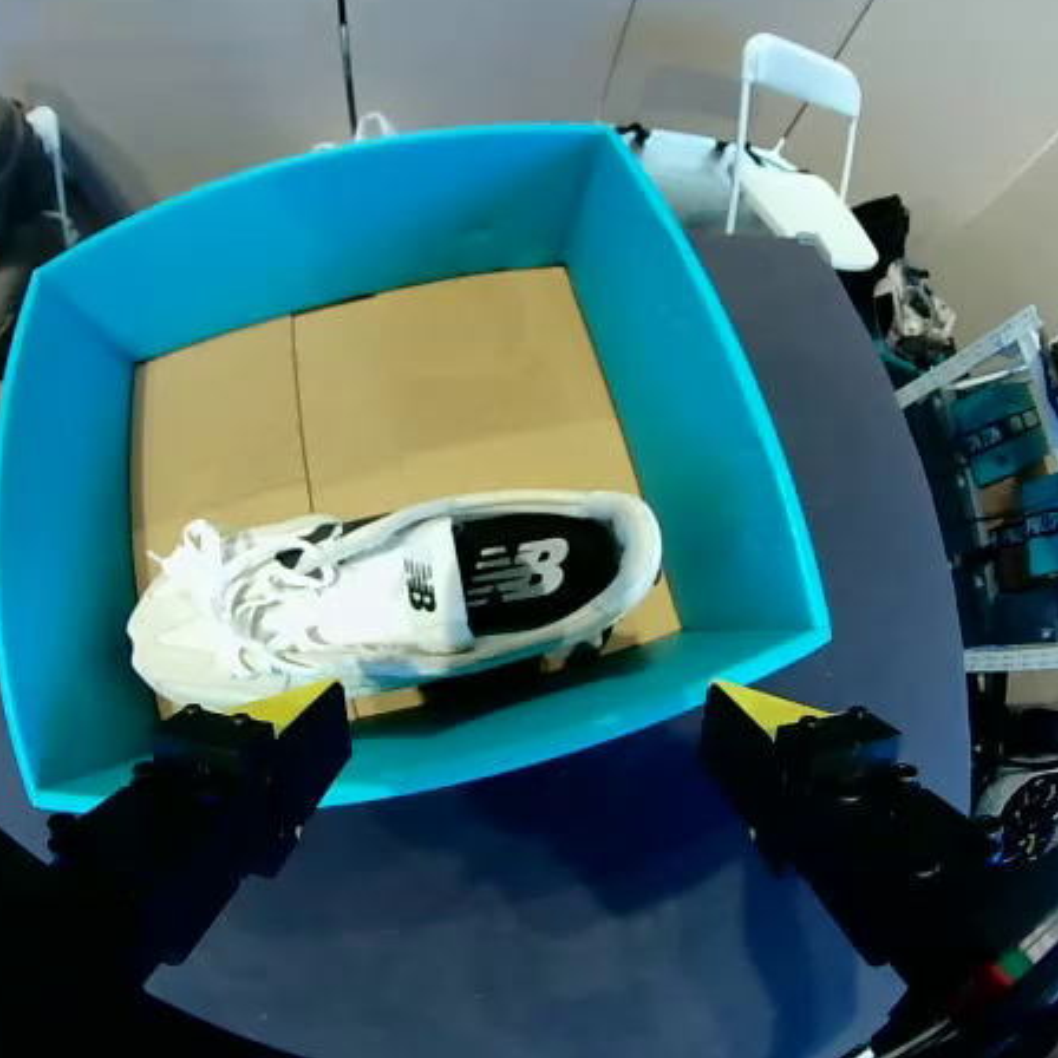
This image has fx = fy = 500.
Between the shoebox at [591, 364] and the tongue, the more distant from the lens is the shoebox.
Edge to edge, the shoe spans 2.8 in.
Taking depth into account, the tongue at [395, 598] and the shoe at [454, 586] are 1.0 in apart.
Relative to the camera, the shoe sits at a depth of 7.4 in.
